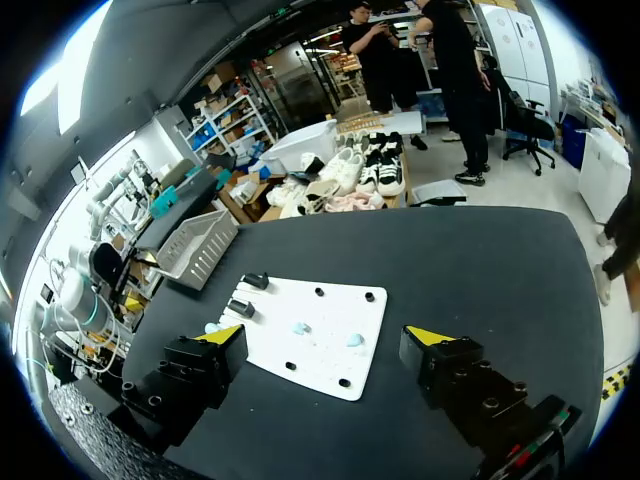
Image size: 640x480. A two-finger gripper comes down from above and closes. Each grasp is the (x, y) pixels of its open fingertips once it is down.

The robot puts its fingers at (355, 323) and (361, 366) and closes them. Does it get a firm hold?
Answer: Yes

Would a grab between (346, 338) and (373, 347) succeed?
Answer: Yes

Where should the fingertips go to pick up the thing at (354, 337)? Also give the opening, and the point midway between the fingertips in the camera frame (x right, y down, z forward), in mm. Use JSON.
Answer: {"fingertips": [[345, 355], [370, 333]], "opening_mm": 41, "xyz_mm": [42, 116, 240]}

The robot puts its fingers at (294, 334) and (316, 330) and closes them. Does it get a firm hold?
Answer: Yes

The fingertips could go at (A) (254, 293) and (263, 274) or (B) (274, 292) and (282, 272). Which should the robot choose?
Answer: A

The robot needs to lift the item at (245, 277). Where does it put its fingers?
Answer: [[260, 294], [269, 275]]

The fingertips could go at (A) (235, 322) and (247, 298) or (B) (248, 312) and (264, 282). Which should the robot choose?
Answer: A

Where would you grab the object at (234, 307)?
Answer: [[240, 324], [250, 298]]

